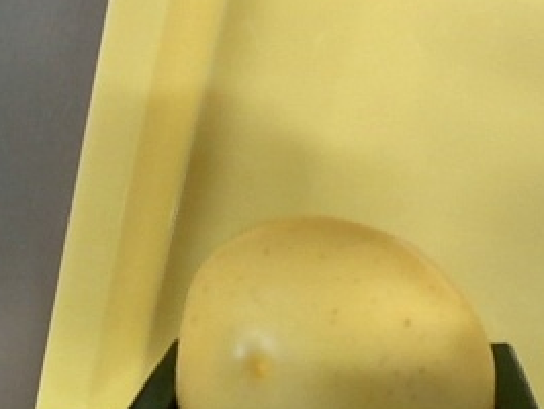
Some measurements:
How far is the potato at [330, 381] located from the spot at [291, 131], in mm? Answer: approx 121 mm
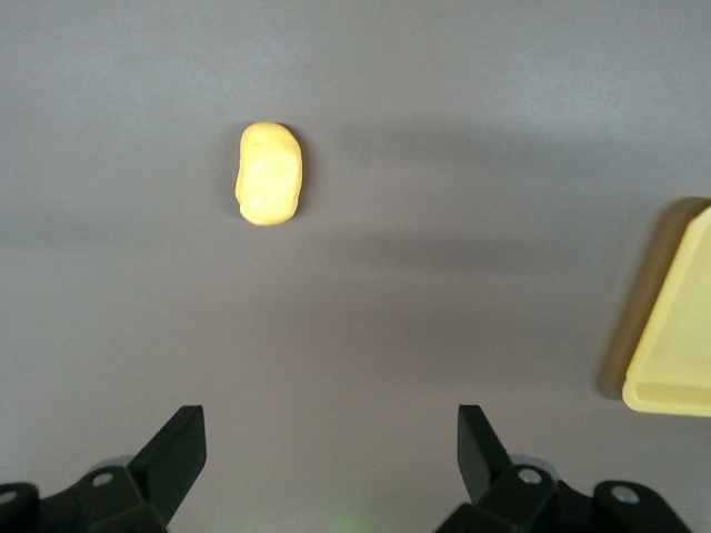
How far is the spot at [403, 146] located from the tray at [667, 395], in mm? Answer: approx 446 mm
